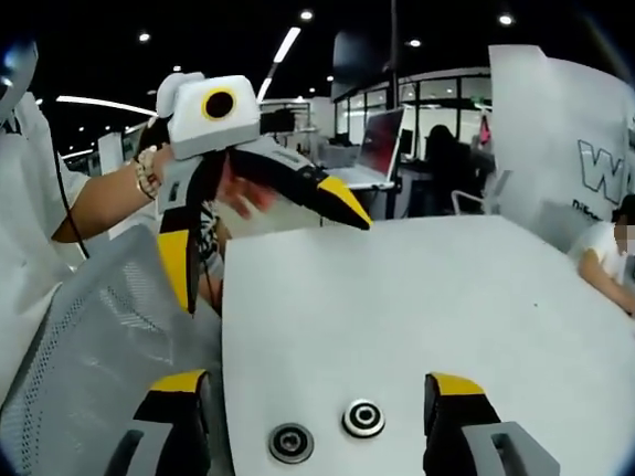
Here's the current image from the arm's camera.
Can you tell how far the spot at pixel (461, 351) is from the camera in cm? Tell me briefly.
26.0 cm.
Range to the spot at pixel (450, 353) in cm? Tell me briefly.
I'd say 26.0 cm.
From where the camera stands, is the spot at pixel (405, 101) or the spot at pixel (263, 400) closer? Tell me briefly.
It looks like the spot at pixel (263, 400) is nearer.
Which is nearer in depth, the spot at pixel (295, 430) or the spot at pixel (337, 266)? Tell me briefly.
The spot at pixel (295, 430) is nearer the lens.
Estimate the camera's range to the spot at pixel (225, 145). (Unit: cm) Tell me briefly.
It's roughly 17.3 cm from the lens.
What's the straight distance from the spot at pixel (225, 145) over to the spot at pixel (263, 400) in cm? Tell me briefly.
Around 26.0 cm, point to point.
